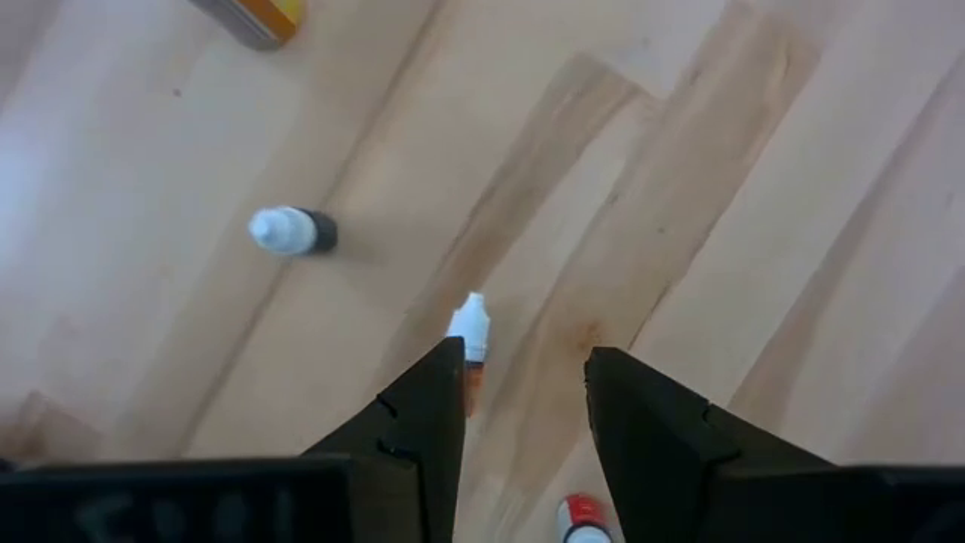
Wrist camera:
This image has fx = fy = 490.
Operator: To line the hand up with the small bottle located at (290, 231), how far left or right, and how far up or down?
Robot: 0.078 meters to the left, 0.013 meters up.
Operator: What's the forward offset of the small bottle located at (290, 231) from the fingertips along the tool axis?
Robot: Approx. 0.066 meters.
